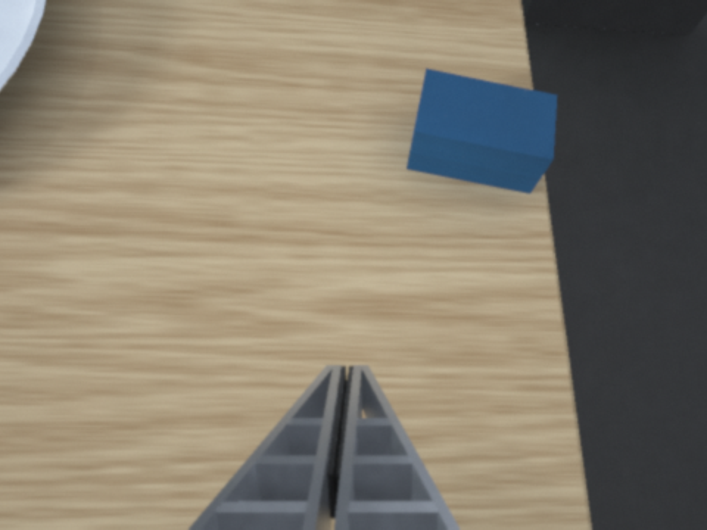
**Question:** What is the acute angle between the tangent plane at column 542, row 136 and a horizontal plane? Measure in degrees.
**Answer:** Approximately 0 deg.

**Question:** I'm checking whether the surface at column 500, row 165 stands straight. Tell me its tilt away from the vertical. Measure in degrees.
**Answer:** Approximately 0 deg.

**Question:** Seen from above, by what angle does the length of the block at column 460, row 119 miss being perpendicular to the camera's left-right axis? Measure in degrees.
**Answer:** Approximately 81 deg.

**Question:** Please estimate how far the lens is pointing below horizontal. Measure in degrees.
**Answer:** Approximately 68 deg.

